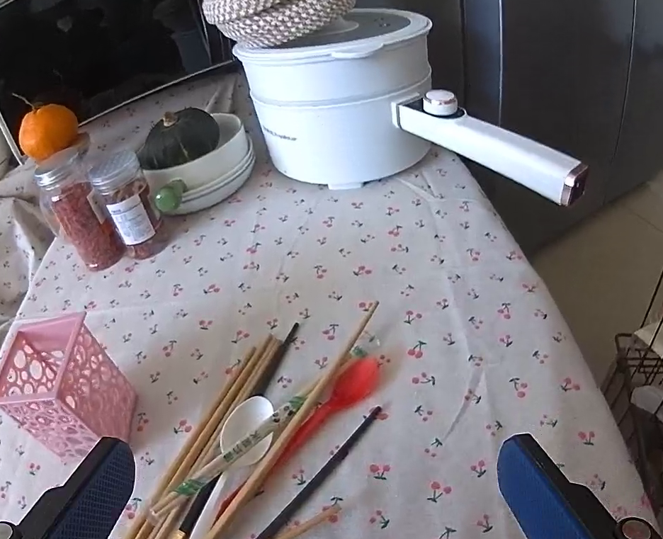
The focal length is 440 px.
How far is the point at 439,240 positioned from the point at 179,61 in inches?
19.11

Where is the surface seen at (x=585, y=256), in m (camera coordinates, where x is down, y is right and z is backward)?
(-0.040, 0.528, -0.801)

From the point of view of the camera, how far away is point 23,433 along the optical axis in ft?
1.051

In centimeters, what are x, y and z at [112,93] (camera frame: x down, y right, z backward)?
(-28.0, -33.0, -57.3)

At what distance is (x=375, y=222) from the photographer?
466mm

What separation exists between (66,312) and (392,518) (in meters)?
0.410

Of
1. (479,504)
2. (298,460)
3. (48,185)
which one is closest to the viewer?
(479,504)

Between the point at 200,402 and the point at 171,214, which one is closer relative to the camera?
the point at 200,402

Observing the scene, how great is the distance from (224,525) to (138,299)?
10.62 inches

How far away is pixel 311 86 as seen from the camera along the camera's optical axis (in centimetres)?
42.3

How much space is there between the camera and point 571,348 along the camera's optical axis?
31.2 centimetres

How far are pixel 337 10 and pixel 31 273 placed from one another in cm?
61.9

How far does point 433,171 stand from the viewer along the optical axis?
1.722 feet

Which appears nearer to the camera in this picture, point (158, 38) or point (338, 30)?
point (338, 30)

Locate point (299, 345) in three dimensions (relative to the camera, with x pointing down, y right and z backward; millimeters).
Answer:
(63, -27, -360)

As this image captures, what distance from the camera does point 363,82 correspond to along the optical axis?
1.370ft

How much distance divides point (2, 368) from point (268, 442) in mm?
213

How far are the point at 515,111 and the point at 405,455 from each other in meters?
0.494

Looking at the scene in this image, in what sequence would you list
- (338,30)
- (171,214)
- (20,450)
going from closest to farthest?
(20,450) → (338,30) → (171,214)

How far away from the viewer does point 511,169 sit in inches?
14.14

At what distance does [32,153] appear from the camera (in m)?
0.452

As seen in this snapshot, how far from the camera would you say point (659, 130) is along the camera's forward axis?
2.747ft

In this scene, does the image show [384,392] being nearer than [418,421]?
No
